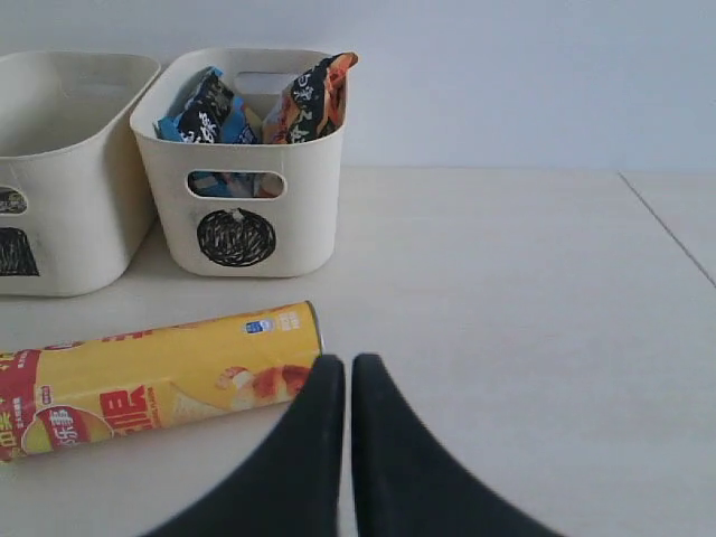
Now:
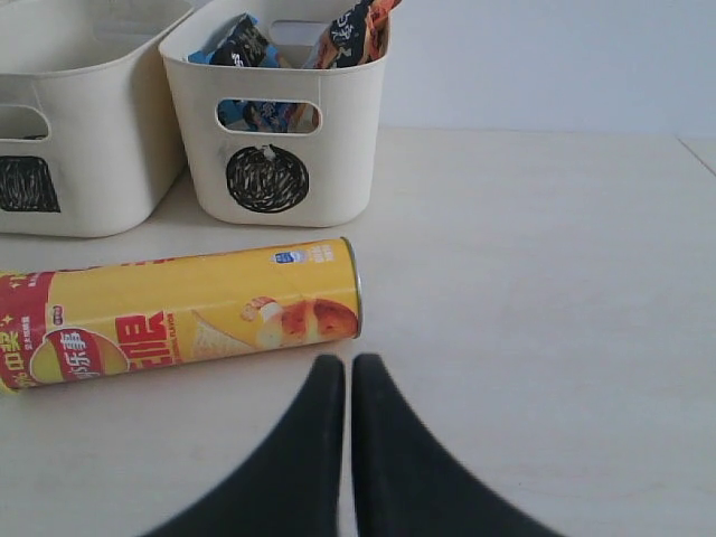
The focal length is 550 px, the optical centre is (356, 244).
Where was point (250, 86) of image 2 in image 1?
[217, 160]
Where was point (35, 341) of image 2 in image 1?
[26, 420]
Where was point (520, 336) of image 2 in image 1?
[470, 383]
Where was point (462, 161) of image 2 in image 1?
[420, 202]
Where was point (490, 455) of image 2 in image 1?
hidden
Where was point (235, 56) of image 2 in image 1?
[202, 115]
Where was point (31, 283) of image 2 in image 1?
[20, 364]
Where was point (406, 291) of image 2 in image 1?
[368, 341]
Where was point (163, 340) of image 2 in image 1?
[145, 411]
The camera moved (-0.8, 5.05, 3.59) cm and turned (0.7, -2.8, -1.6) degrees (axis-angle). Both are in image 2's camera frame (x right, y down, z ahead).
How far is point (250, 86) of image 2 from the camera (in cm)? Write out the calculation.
In image 1: (217, 160)
Lens distortion: small
Without the rotation = (217, 160) rotated by (-0.7, 2.8, 1.6) degrees = (248, 164)
Shift in y = 164 - 86 = 78 px
Pixels from centre = 164 - 244 = -80 px
Depth = (focal length * move down - pixels from centre * move ahead) / shift = (550 * 5.05 - (-80) * 3.59) / 78 = (2777.5 - (-287.2)) / 78 = 3064.7 / 78 = 39.3 cm
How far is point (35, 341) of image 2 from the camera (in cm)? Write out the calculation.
In image 1: (26, 420)
Lens distortion: small
Without the rotation = (26, 420) rotated by (-0.7, 2.8, 1.6) degrees = (56, 414)
Shift in y = 414 - 341 = 73 px
Pixels from centre = 414 - 244 = 170 px
Depth = (focal length * move down - pixels from centre * move ahead) / shift = (550 * 5.05 - 170 * 3.59) / 73 = (2777.5 - 610.3) / 73 = 2167.2 / 73 = 29.7 cm
